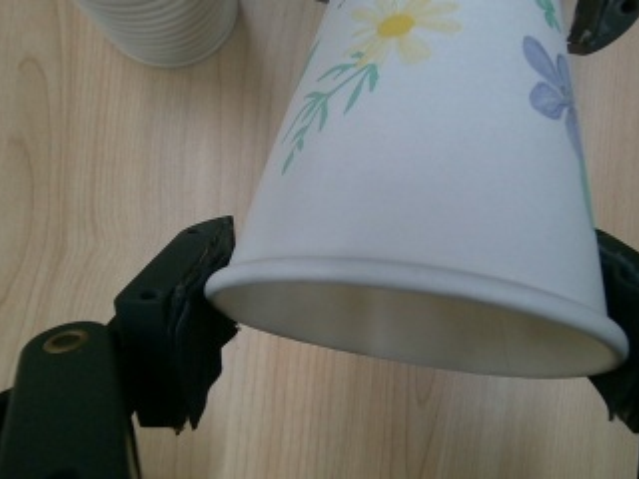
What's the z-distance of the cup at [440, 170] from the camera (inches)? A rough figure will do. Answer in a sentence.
Relative to the camera, the cup at [440, 170] sits at a depth of 2 inches.

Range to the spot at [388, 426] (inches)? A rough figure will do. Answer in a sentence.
Relative to the camera, the spot at [388, 426] sits at a depth of 9 inches.

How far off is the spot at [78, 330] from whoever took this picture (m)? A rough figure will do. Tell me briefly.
The spot at [78, 330] sits 0.07 meters from the camera.

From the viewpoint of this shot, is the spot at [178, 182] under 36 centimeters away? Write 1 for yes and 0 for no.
1

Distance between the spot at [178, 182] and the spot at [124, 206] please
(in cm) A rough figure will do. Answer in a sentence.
The direct distance between the spot at [178, 182] and the spot at [124, 206] works out to 3 centimeters.

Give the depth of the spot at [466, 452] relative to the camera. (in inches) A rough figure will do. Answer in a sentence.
Measured from the camera, the spot at [466, 452] is 9 inches away.

